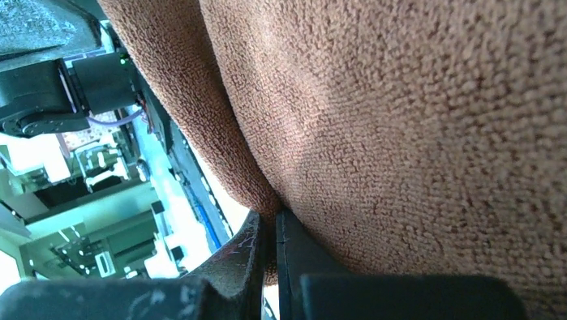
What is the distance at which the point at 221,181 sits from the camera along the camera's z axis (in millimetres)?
135

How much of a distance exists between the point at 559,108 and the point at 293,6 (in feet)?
0.182

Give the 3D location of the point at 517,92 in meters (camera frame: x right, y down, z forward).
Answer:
(0.029, -0.008, 0.043)

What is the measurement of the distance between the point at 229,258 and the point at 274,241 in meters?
0.020

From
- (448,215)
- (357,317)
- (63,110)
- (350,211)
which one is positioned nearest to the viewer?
(357,317)

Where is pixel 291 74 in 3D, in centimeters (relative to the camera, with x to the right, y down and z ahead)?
(0.2, -2.2, 8.9)

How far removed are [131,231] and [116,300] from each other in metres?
4.680

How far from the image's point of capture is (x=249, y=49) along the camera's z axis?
0.105 meters

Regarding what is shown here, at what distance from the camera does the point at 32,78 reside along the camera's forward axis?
34.3cm

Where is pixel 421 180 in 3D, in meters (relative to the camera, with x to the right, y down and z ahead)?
(0.025, 0.004, 0.063)

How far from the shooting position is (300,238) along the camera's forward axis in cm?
10.2

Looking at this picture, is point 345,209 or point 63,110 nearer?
point 345,209

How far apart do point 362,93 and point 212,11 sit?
2.80 inches

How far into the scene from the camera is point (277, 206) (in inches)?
5.16

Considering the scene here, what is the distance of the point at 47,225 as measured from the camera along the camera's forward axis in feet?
12.920

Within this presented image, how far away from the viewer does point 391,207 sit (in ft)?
0.242

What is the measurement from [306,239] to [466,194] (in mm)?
54

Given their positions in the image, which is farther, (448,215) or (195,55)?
(195,55)

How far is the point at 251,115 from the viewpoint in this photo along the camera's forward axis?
0.392 feet

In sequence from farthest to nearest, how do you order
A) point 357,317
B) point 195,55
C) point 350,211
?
point 195,55 > point 350,211 > point 357,317

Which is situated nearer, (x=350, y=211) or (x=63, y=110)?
(x=350, y=211)

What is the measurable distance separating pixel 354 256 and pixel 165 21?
0.100 m

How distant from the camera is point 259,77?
4.19 inches
